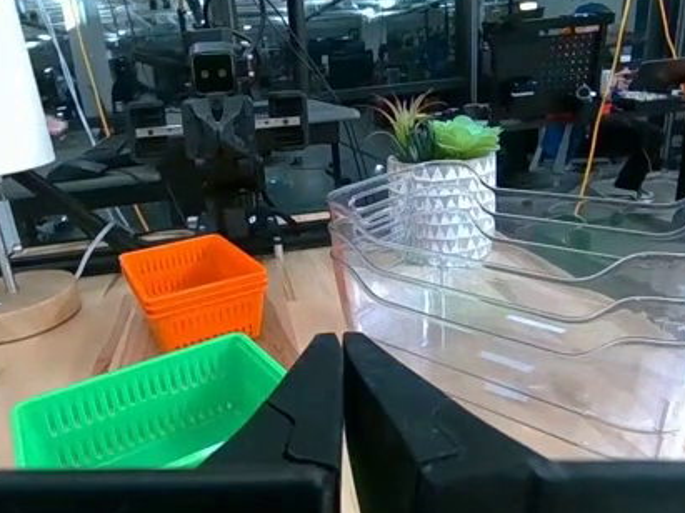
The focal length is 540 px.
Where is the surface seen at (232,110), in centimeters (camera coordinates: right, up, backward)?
(-11.1, 14.6, -53.5)

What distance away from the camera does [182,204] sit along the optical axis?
1081 millimetres

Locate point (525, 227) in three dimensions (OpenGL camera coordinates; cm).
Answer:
(22.2, 3.6, -68.5)

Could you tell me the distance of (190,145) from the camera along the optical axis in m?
0.557

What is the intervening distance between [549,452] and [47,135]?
0.567 metres

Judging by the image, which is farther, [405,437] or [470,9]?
[470,9]

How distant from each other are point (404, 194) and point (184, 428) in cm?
40.2

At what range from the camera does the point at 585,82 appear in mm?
2533

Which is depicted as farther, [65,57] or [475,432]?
[65,57]

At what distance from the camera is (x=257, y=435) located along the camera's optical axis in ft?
0.209

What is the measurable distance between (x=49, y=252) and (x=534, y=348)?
69.4cm

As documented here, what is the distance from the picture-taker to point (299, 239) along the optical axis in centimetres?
77.7

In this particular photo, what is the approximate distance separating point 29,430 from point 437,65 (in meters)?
3.980

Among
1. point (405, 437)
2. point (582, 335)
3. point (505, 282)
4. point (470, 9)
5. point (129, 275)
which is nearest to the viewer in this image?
point (405, 437)

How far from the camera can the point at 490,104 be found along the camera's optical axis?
269.0 centimetres

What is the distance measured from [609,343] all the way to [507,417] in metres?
0.110

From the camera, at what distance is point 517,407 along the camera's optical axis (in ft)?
1.313

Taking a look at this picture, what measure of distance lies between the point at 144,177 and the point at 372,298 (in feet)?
2.815

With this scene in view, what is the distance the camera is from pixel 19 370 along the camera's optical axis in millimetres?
486

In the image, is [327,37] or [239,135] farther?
[327,37]

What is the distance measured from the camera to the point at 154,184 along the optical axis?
1.101 metres

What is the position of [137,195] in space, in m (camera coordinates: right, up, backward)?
(-0.429, 0.127, -1.098)

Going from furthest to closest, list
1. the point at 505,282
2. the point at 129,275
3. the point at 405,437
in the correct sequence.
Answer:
the point at 505,282 → the point at 129,275 → the point at 405,437
